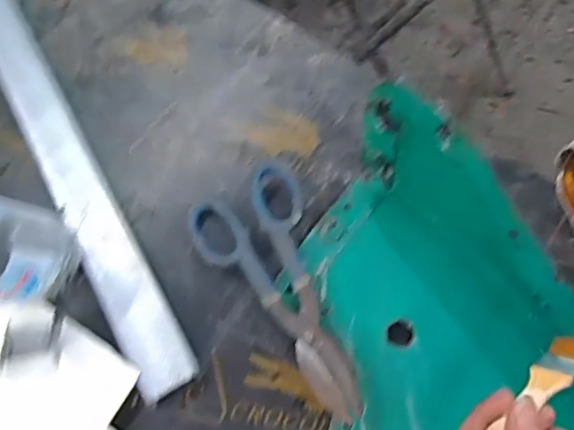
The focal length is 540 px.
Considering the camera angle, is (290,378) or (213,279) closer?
(290,378)

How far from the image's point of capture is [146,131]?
59.8 centimetres

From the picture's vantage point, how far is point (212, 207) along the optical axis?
0.540 metres

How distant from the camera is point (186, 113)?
1.982 feet

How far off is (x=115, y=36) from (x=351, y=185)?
0.358m

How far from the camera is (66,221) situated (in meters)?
0.545

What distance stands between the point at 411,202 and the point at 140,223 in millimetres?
269

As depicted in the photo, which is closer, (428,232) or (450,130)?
(450,130)

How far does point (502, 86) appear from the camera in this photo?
5.050ft

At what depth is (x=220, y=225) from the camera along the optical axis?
0.527 m

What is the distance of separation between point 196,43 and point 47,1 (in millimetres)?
220

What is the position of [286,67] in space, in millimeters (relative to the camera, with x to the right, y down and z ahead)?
(0, -169, 621)

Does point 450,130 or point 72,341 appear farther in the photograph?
point 72,341

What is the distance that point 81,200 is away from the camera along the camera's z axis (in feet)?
1.827

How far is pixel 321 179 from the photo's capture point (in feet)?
1.826

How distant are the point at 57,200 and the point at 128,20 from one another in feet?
0.843

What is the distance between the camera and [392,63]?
5.443ft

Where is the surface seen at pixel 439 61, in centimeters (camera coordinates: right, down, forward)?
(48.7, -48.9, 169.3)

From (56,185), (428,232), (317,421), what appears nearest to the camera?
(317,421)

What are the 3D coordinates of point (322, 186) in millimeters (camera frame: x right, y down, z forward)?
(38, -30, 554)

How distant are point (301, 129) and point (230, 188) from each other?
10.4cm

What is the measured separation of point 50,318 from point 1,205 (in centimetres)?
11.3

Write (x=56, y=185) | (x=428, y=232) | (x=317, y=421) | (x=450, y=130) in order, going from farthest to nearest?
(x=56, y=185) > (x=428, y=232) > (x=317, y=421) > (x=450, y=130)
